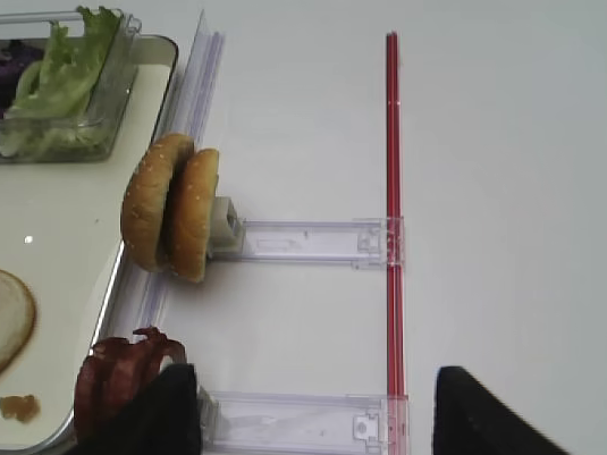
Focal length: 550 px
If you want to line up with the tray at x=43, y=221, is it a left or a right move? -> left
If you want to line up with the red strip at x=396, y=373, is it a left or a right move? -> right
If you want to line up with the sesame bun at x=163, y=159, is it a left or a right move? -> left
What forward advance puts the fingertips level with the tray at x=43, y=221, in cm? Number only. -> 30.2
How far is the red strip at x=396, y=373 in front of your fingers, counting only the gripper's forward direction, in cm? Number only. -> 19.0
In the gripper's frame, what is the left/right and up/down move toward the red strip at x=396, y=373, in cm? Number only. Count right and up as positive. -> (5.0, -11.9)
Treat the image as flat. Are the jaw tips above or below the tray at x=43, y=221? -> below
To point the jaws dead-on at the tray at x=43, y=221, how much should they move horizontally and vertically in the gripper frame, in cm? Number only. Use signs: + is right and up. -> (-20.4, -5.7)
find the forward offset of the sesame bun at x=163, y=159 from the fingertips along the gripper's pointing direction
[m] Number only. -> 0.226
